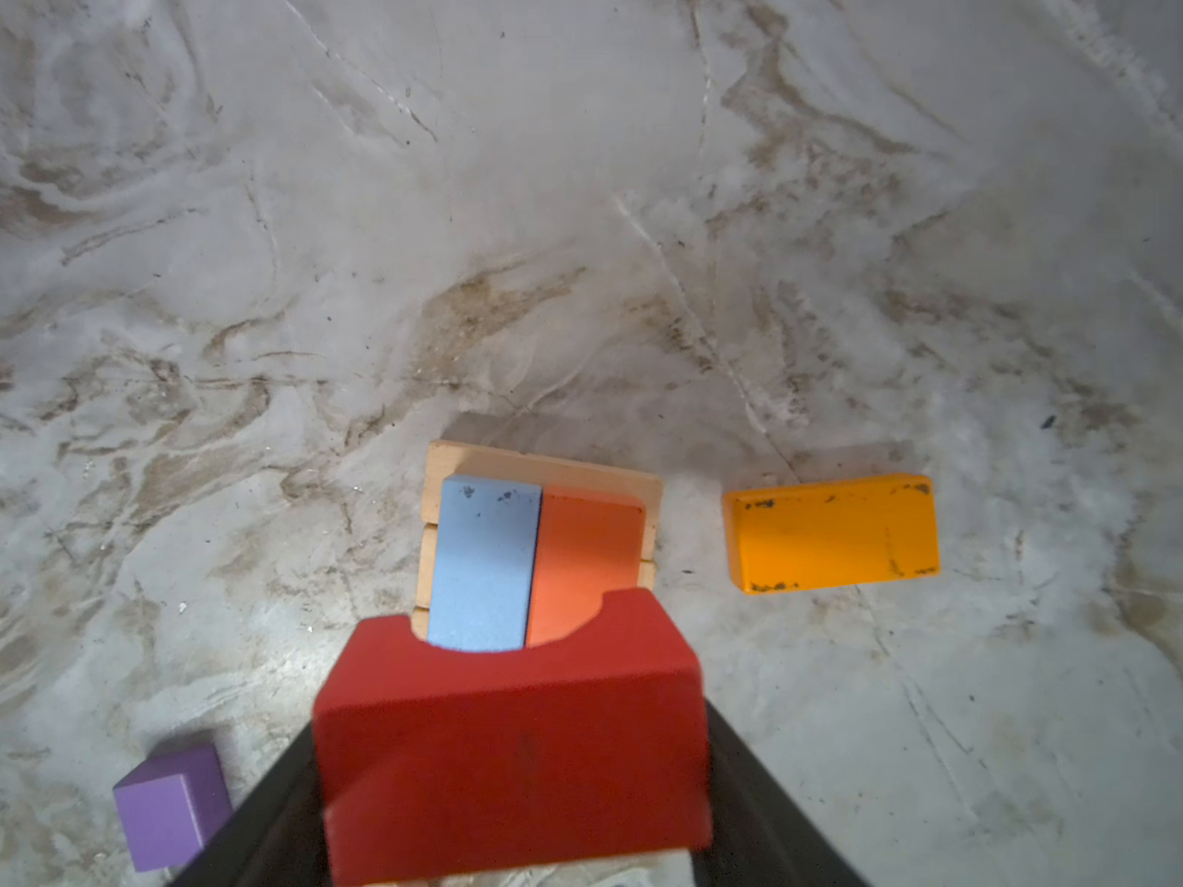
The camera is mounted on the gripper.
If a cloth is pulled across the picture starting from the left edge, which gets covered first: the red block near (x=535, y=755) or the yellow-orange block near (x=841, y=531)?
the red block
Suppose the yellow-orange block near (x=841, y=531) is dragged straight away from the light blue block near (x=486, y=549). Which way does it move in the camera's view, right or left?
right
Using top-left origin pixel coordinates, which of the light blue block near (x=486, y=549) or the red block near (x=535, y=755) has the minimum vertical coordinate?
the light blue block
